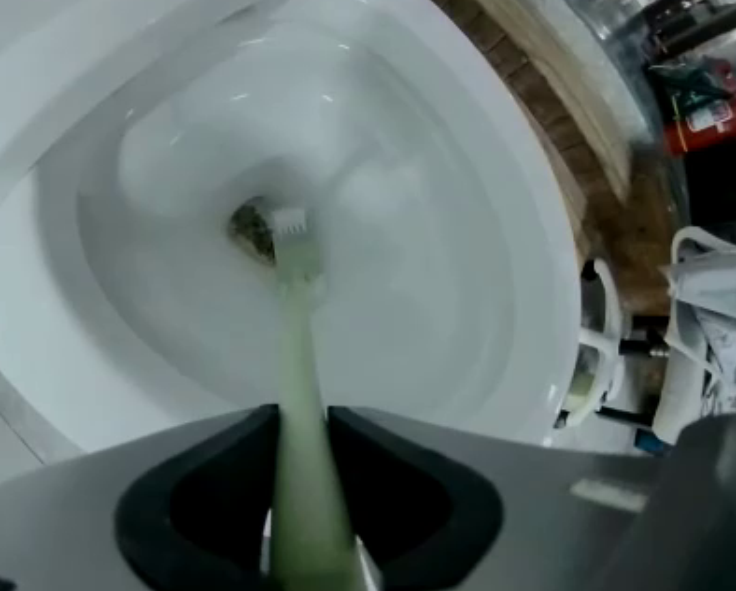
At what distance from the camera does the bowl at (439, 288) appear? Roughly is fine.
12 in

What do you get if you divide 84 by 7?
Dividing 84 by 7 gives 12.

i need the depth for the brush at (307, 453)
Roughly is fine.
4 in

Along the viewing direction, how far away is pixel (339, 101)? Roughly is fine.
10 in

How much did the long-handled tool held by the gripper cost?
The photo doesn't show what the tool cost, so I can't tell.

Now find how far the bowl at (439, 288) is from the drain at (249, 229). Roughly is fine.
10 in

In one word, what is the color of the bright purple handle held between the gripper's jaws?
Green

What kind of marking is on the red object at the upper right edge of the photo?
A whitish label

